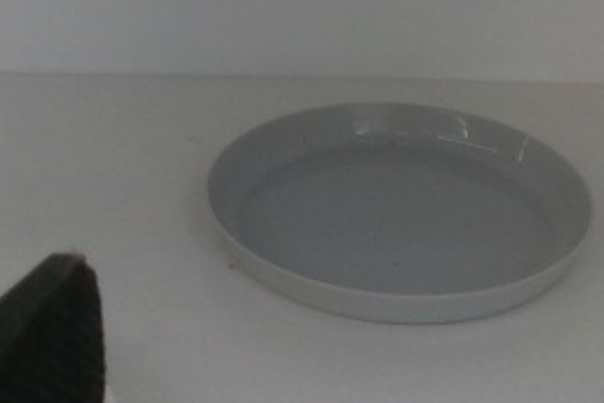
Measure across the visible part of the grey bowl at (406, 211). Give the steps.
Actual size ≈ 18.2 cm
Edges: (213, 212), (589, 212)
Size in the image = 589 - 213 = 376 px
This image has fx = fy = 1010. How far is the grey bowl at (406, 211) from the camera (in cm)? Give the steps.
Distance from the camera = focal length * actual size / size in the image = 1010 * 18.2 / 376 = 48.9 cm
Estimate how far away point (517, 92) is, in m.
0.648
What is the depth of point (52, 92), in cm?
63.4
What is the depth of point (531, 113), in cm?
62.0
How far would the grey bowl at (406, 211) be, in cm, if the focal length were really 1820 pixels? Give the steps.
Distance from the camera = focal length * actual size / size in the image = 1820 * 18.2 / 376 = 88.1 cm
